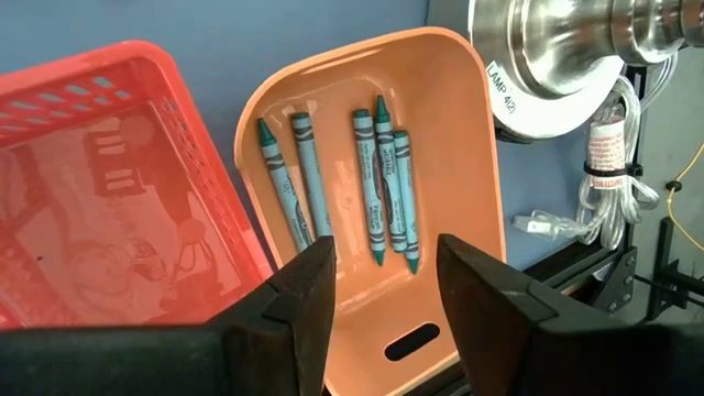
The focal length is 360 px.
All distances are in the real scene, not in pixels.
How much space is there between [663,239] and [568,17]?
259.2 centimetres

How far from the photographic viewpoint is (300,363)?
0.07 meters

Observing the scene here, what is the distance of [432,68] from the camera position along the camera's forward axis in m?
0.16

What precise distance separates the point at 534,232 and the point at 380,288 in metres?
0.12

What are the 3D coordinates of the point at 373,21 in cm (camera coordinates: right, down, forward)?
(1.2, -8.8, 17.9)

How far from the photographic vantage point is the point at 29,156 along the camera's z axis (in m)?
0.14

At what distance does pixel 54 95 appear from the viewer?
0.10 meters

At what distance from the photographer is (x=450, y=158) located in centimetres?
18.1

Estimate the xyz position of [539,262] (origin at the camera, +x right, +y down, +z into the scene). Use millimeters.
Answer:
(153, 52, 289)

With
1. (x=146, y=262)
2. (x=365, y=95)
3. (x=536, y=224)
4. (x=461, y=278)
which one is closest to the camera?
(x=461, y=278)

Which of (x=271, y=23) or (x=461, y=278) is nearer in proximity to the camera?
(x=461, y=278)

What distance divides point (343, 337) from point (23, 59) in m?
0.19

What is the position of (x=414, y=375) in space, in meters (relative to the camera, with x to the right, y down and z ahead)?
(0.032, 0.089, 0.180)

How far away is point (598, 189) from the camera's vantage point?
0.26 metres

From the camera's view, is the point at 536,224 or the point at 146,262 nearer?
the point at 146,262

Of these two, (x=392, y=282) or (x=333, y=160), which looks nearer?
(x=333, y=160)

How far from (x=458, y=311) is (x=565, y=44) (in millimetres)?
148

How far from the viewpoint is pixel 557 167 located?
0.27m

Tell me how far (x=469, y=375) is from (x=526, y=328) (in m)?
0.03

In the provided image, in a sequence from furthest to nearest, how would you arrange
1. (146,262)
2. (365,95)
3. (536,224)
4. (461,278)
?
(536,224), (365,95), (146,262), (461,278)

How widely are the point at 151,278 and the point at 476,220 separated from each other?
16.0 cm

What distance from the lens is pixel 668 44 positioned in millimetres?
147

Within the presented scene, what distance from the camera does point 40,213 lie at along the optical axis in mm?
143
